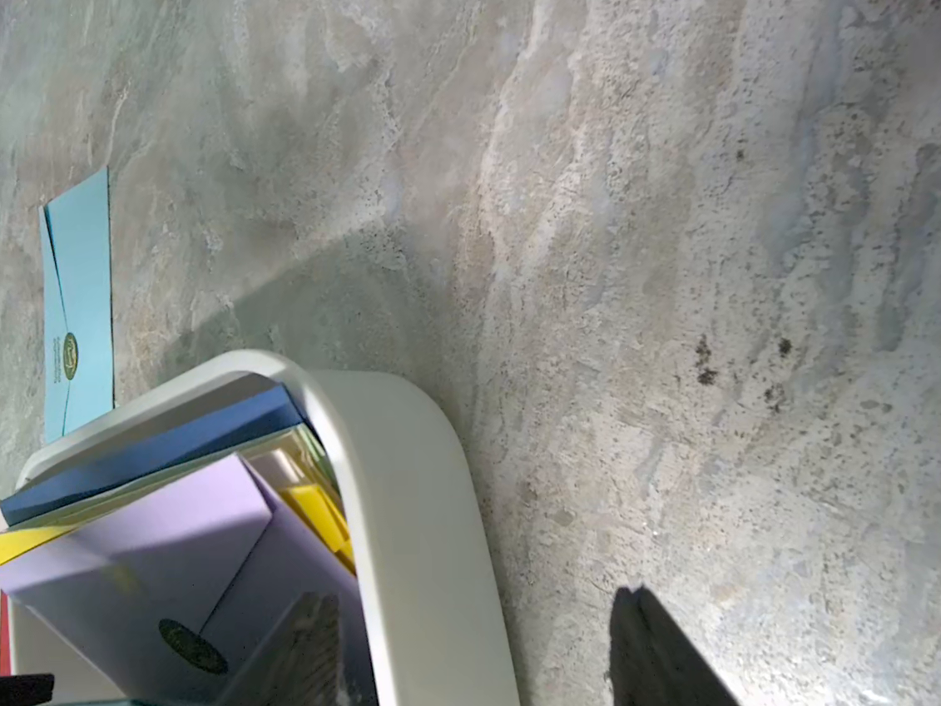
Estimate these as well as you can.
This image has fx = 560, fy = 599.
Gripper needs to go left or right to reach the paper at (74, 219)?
left
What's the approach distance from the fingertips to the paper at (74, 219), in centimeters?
30.0 centimeters
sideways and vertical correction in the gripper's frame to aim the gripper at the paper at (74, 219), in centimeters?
left 26.9 centimeters; down 3.7 centimeters
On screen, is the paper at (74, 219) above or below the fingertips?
above
